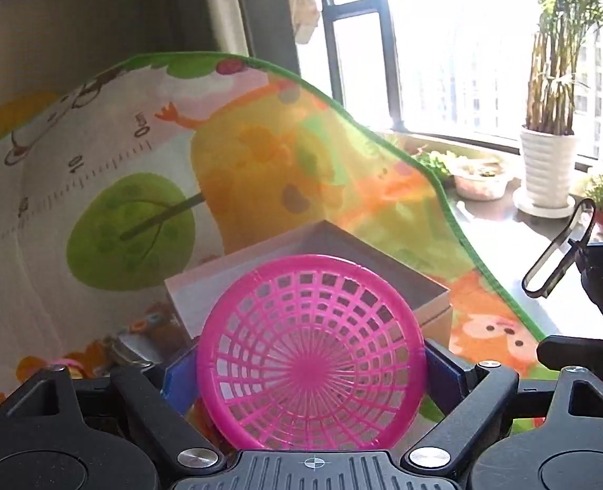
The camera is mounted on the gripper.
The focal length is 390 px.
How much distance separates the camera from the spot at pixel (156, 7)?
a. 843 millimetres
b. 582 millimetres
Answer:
a. 843 millimetres
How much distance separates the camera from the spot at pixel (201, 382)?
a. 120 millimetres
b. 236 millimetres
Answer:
a. 120 millimetres
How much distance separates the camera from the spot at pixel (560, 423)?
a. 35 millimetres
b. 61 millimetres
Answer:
b. 61 millimetres
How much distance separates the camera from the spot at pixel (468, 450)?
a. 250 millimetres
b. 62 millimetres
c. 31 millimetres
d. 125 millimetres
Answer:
b. 62 millimetres
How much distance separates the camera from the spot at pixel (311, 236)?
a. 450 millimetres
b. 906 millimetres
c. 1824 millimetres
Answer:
a. 450 millimetres
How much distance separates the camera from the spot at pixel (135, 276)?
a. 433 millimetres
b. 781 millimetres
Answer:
a. 433 millimetres
